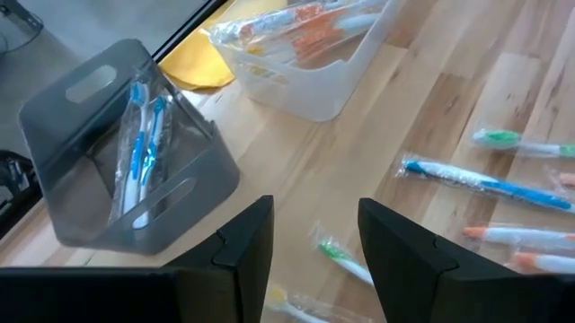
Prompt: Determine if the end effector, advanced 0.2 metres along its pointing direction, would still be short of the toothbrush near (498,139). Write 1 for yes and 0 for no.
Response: 0

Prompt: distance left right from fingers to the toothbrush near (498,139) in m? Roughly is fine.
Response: right: 0.17

